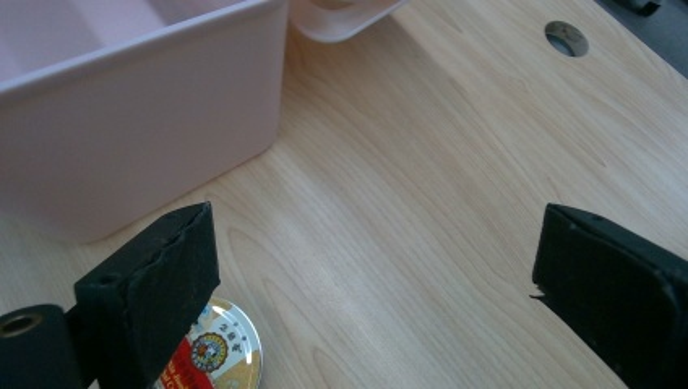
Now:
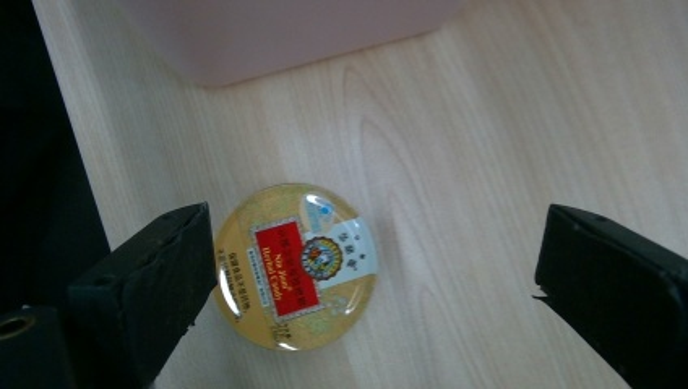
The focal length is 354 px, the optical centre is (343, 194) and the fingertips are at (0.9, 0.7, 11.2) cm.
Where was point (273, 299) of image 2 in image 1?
out of view
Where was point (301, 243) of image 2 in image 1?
[189, 344]
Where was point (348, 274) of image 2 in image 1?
[235, 358]
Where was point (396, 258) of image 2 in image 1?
[284, 330]
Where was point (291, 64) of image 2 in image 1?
[160, 203]
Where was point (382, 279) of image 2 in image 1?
[271, 352]
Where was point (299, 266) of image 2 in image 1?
[191, 365]
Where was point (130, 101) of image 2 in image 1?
[18, 274]
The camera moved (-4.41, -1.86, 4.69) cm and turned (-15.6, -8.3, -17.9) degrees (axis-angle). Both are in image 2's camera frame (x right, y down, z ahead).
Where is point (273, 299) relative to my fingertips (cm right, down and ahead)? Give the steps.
Same point in image 1: out of view, so can't triangulate
Depth by eye ≈ 14.5 cm
Right of the camera = (x − centre x) × depth / focal length = (273 − 343) × 14.5 / 354 = -2.9 cm
Down from the camera = (y − centre y) × depth / focal length = (299 − 194) × 14.5 / 354 = 4.3 cm
Offset = (right, down, depth) − fingertips = (-2.9, 4.3, 14.5) − (0.9, 0.7, 11.2) = (-3.8, 3.6, 3.3) cm
Between the fingers? no
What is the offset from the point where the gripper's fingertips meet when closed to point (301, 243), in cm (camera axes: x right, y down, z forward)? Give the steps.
Same point in image 1: (189, 344)
Lens distortion: small
Without the rotation = (189, 344) rotated by (15.6, 8.3, 17.9) degrees = (233, 196)
Parallax in x = 233 − 301 = -68 px
Pixels from centre = 233 − 343 = -110 px
Depth = (focal length × move right − pixels from centre × move ahead) / parallax = (354 × (-4.41) − (-110) × 4.69) / (-68) = (-1561.14 − (-515.9)) / (-68) = -1045.24 / (-68) = 15.4 cm
Right of the camera = (x − centre x) × depth / focal length = (301 − 343) × 15.4 / 354 = -1.8 cm
Down from the camera = (y − centre y) × depth / focal length = (243 − 194) × 15.4 / 354 = 2.1 cm
Offset = (right, down, depth) − fingertips = (-1.8, 2.1, 15.4) − (0.9, 0.7, 11.2) = (-2.7, 1.4, 4.2) cm
Between the fingers? no
